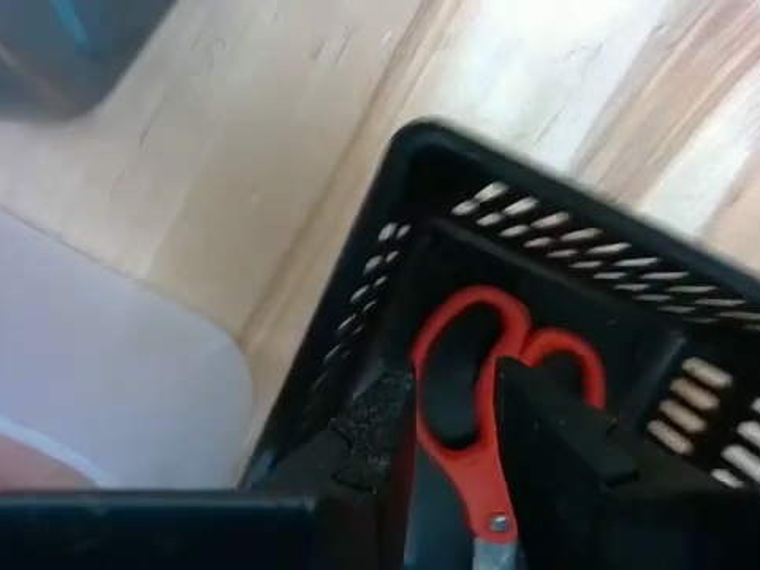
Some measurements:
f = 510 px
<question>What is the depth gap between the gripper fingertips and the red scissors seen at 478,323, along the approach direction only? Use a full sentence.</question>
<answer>The forward distance from the fingertips along the gripper's axis to the red scissors seen at 478,323 is 3.7 cm.</answer>
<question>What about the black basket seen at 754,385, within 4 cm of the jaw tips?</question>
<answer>No.</answer>
